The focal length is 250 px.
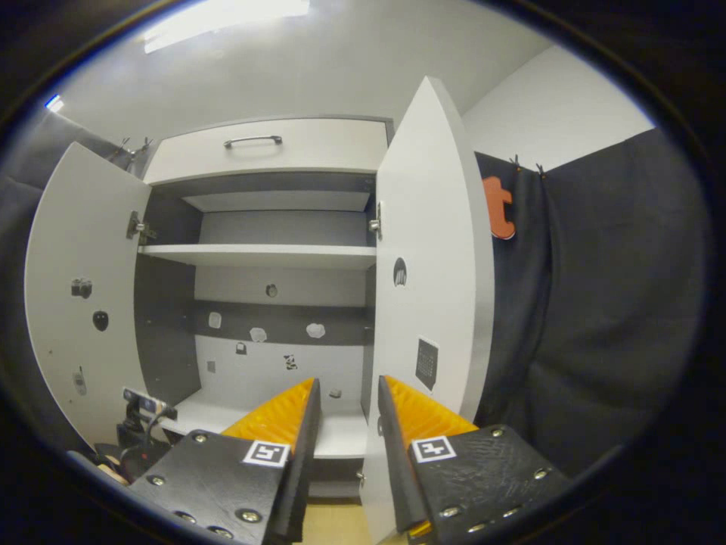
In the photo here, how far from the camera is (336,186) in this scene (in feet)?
1.473

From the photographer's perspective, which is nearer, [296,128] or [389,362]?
[389,362]

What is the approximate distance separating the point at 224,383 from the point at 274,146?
2.421 feet

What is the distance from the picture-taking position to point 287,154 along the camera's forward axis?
371mm

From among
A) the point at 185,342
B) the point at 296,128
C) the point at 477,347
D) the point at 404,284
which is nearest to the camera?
the point at 477,347

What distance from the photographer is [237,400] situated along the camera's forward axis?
0.563m

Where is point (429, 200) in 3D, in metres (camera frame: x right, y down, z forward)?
(0.056, -0.068, 0.190)

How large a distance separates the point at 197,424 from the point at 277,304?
17.37 inches

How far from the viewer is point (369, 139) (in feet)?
1.299

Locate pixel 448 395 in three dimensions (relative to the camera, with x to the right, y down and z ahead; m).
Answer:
(0.059, 0.091, 0.135)

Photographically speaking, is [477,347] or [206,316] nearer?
[477,347]

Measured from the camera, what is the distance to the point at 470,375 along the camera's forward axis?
0.395ft

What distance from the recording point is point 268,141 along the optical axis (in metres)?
0.369

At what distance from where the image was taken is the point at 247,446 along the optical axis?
0.058m

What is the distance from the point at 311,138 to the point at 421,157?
11.15 inches

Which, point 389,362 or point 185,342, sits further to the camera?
point 185,342

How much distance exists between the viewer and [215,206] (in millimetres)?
554

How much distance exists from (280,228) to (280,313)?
27.2cm

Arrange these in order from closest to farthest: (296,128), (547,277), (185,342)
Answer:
1. (296,128)
2. (185,342)
3. (547,277)

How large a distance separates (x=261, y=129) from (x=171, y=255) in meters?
0.354

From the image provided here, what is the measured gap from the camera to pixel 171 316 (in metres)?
0.469

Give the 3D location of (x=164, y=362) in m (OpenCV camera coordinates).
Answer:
(-0.485, 0.250, 0.409)

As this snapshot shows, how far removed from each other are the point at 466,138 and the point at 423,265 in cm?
12.3
